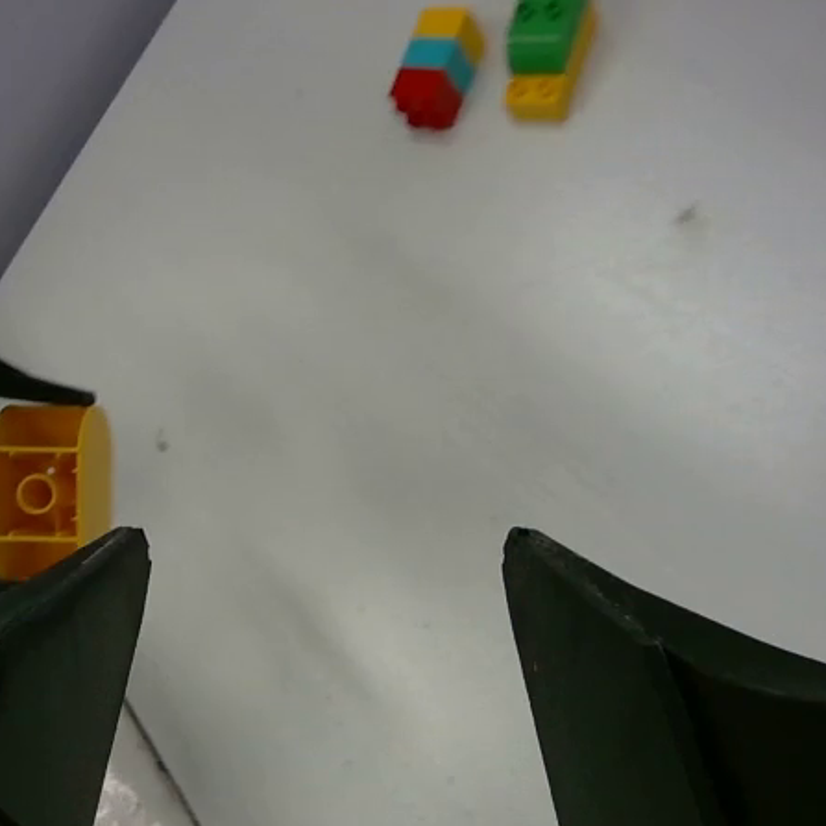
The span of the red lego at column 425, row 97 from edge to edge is 4.0 centimeters.
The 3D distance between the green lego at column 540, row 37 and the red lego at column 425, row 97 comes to 6.9 centimeters.
